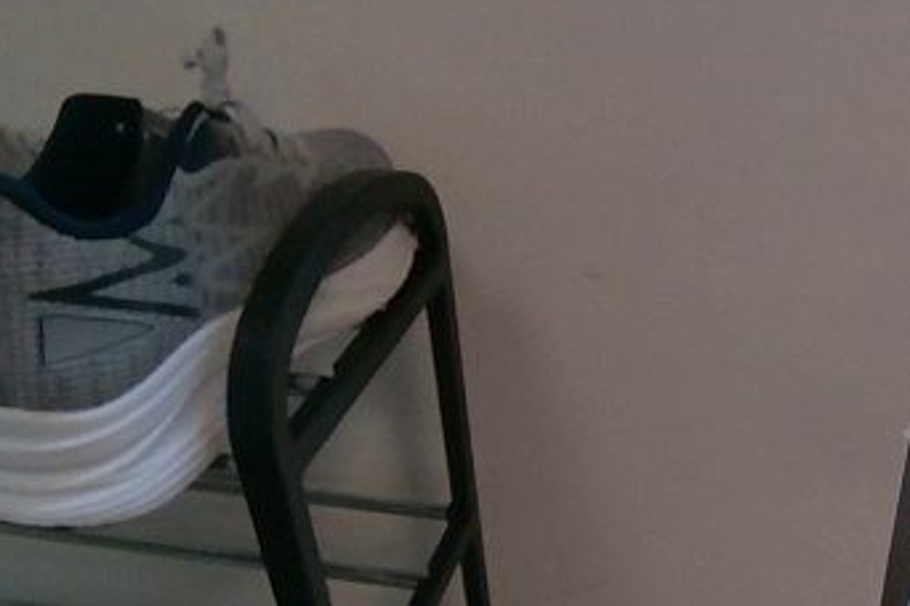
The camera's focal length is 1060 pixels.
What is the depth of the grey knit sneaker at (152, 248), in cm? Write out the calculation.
True size ≈ 12.9 cm
Endpoints: (113, 97), (207, 460)
Size in the image = sqrt((207 - 113)^2 + (460 - 97)^2) = 375 px
Depth = focal length * true size / size in the image = 1060 * 12.9 / 375 = 36.5 cm
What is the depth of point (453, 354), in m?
0.563
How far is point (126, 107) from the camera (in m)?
0.360
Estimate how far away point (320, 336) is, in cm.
40.6
